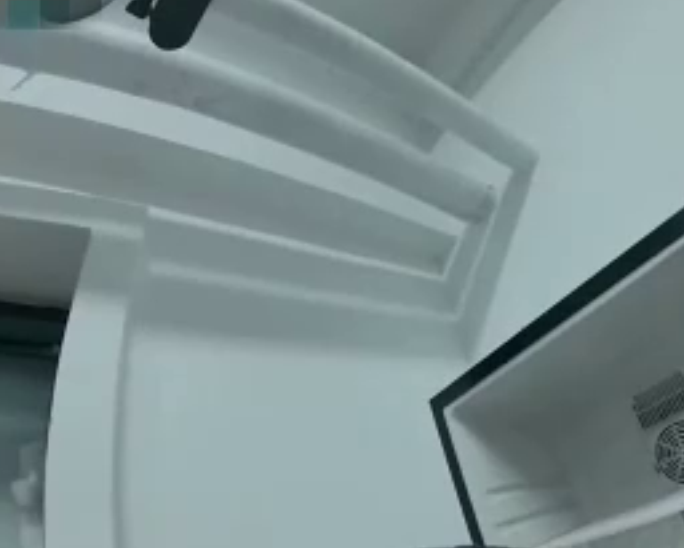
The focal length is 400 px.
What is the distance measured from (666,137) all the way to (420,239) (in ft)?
2.64

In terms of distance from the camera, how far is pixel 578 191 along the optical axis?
95.1 centimetres

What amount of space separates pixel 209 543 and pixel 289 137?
88.1 centimetres

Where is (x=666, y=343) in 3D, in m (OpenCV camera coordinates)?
(0.392, 0.073, 0.383)

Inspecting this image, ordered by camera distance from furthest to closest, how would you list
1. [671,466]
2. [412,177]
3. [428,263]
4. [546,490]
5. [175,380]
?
[428,263] > [412,177] > [175,380] > [546,490] > [671,466]

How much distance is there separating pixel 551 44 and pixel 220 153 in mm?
1090

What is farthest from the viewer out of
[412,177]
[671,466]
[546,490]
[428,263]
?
[428,263]

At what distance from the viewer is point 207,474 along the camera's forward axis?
0.72 meters

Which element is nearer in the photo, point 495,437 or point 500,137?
point 495,437

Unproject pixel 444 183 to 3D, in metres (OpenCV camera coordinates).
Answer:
(0.293, -0.277, 1.194)

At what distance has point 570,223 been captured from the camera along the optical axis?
37.28 inches

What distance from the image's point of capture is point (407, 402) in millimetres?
1008

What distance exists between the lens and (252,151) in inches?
45.57

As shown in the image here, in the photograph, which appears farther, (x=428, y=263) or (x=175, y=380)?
(x=428, y=263)

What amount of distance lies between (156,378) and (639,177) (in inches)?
44.78

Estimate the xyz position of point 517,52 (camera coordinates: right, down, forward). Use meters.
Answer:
(0.585, -0.855, 1.365)

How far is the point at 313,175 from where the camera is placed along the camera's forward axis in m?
1.20

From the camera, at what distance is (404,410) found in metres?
0.99

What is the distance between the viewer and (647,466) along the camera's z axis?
369 mm

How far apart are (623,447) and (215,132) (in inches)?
47.22

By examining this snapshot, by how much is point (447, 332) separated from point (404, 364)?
0.23 m

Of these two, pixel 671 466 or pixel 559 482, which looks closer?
pixel 671 466

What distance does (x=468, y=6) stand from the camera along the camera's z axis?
168.3 cm
